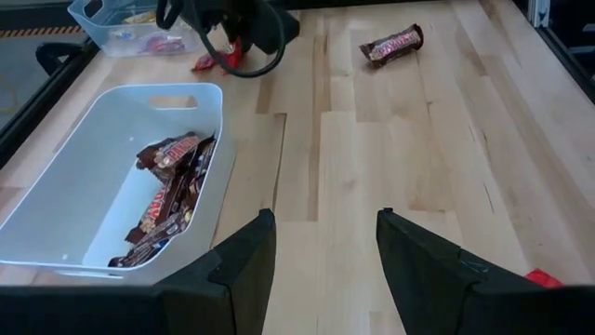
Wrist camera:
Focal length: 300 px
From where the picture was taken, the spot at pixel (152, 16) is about 56 cm away.
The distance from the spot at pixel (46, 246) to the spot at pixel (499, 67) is 55 cm.
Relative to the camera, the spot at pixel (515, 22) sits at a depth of 46 cm.
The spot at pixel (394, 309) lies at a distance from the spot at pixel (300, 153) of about 18 cm.
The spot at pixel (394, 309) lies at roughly 24 cm from the camera.
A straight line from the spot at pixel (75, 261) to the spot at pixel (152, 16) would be 47 cm long.
